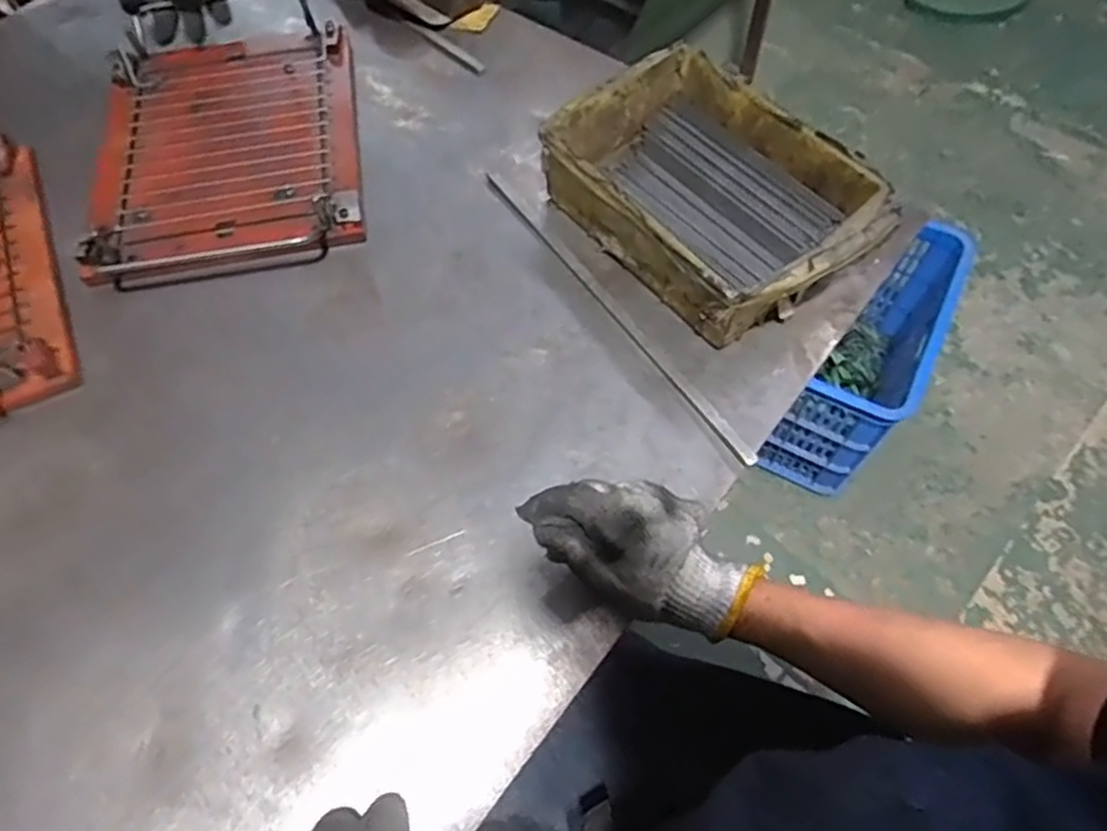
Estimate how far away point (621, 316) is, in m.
0.585
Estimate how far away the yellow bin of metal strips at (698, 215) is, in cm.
59.2
